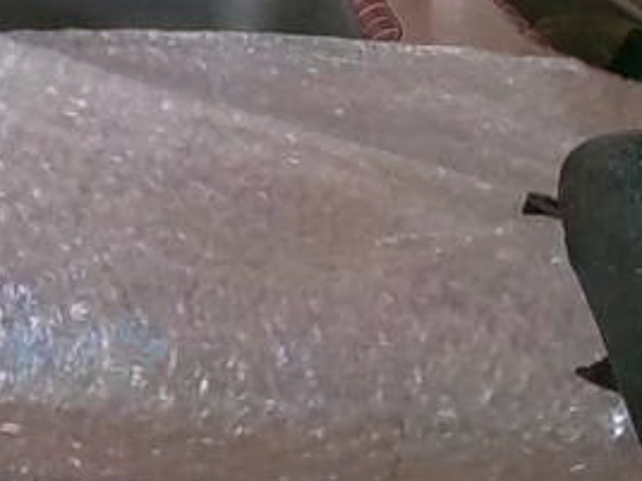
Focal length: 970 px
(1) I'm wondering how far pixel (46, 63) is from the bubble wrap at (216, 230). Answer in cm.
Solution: I get 10.6 centimeters.
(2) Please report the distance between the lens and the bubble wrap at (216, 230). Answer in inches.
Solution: Estimated at 11.7 inches.
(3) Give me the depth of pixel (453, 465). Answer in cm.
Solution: Close to 29.6 centimeters.
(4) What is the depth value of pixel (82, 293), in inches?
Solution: The camera is 10.9 inches from pixel (82, 293).
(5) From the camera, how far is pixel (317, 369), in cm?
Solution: Its depth is about 28.1 centimeters.
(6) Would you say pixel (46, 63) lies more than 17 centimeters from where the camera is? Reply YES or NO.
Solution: YES
